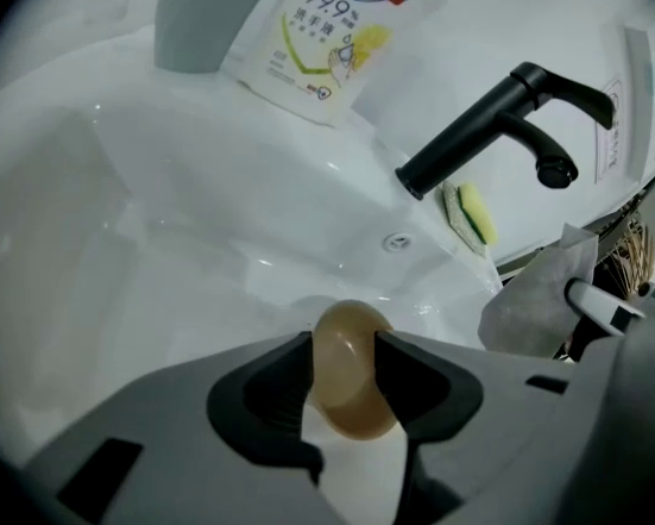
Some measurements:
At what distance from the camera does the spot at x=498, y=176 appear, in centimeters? About 21.5 centimeters from the camera.
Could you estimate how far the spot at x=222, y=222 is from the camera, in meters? Maybe 0.137 meters.
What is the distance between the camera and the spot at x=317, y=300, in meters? Roughly 0.194 meters from the viewpoint.
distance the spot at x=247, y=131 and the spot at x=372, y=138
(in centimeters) Straight line: 13.8 centimeters.
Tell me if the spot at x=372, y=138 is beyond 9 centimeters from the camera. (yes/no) Yes.
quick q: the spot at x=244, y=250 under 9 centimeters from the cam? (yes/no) No.
